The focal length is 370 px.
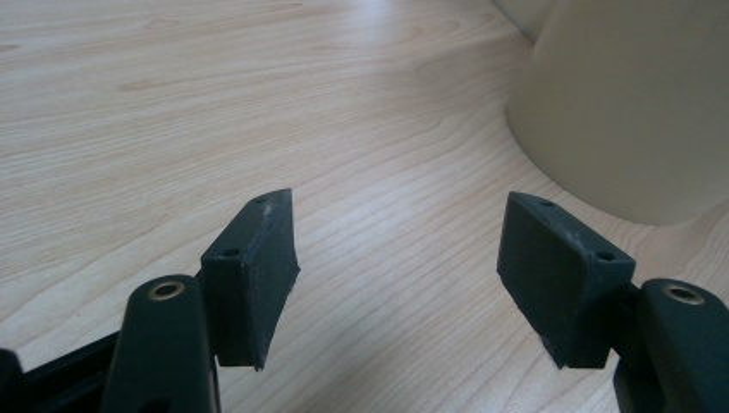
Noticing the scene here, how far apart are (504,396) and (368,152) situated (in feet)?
0.412

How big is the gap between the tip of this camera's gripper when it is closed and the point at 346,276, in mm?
46

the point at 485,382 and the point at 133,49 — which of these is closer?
the point at 485,382

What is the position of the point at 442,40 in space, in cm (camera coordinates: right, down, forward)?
(6.1, -12.9, 28.9)

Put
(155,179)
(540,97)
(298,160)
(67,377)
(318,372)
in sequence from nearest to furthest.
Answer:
(67,377) → (318,372) → (155,179) → (298,160) → (540,97)

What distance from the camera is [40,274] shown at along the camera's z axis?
0.130m

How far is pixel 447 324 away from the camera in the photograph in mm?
146

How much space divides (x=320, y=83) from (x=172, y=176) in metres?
0.105

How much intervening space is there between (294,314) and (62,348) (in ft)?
0.239

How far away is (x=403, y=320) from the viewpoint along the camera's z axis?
144 millimetres

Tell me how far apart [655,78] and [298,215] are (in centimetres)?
16.7

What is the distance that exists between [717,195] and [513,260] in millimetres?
174

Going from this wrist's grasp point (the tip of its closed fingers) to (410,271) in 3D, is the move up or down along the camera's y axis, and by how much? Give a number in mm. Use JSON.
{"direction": "down", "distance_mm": 20}

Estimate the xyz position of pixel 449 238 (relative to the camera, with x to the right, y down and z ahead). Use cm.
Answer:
(3.9, 1.4, 17.2)

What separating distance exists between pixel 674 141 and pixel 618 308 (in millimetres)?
144

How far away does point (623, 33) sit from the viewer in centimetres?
16.3

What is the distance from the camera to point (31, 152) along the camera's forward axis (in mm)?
160

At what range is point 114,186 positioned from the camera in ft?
0.513

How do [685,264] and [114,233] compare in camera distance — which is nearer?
[114,233]

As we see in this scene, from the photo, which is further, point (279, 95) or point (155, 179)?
point (279, 95)

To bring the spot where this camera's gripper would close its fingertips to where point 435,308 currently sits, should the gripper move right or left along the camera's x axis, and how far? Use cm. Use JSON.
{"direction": "right", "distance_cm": 1.9}

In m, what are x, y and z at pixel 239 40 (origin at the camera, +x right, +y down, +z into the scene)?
(-0.080, -0.107, 0.239)

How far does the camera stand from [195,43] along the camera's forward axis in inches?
8.99

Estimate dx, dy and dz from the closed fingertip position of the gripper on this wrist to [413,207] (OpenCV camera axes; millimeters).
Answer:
(14, -7, 66)

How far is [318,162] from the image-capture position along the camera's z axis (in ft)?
0.611

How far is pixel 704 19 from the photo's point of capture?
14.2cm

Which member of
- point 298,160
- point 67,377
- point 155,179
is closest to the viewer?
point 67,377
